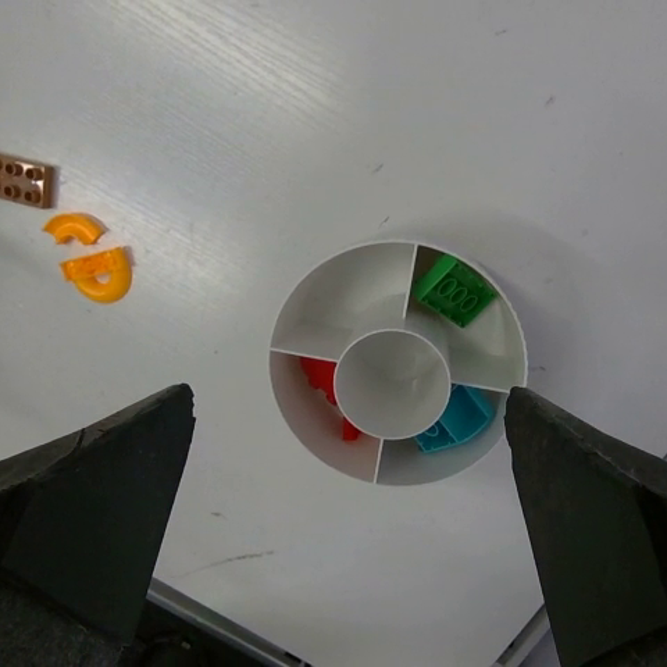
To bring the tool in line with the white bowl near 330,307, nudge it left.
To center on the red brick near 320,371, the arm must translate left.
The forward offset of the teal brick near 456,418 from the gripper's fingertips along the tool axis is four inches.
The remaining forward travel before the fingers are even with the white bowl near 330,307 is seven inches.
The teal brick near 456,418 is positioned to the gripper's right.
